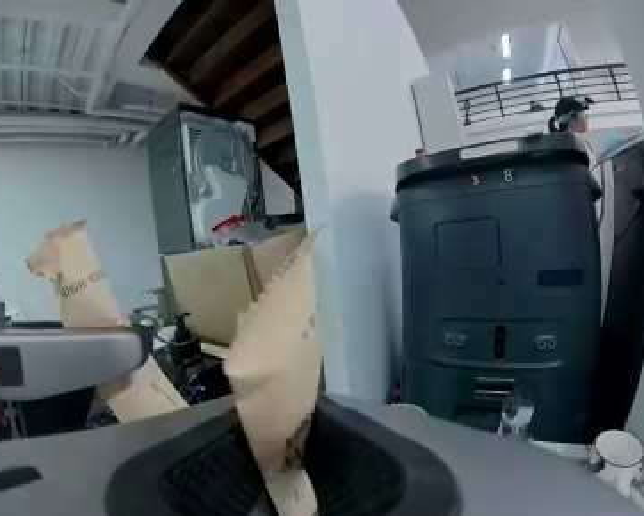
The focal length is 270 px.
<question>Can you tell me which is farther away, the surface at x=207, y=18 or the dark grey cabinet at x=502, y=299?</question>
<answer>The surface at x=207, y=18, it's more distant.</answer>
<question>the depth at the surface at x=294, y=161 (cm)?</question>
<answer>I'd estimate 245.2 cm.</answer>
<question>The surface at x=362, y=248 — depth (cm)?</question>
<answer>Somewhere near 88.4 cm.</answer>
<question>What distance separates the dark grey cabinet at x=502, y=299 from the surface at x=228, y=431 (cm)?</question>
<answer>70.4 cm or so.</answer>
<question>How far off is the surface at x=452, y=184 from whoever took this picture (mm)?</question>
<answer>That's 628 mm.</answer>
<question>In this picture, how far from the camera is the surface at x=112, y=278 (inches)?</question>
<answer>I'd estimate 95.0 in.</answer>
